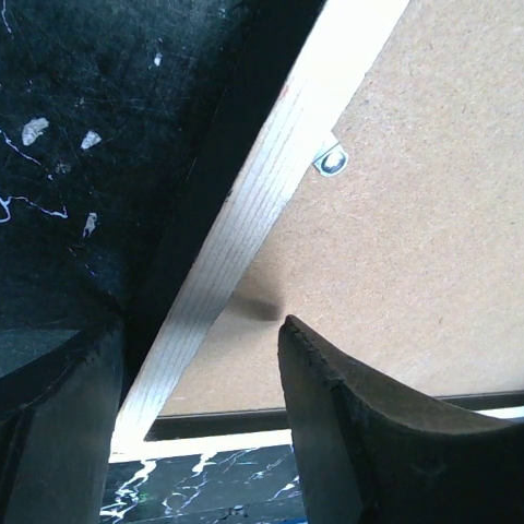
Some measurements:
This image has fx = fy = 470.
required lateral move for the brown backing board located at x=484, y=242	right
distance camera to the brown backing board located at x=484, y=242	15.6 cm
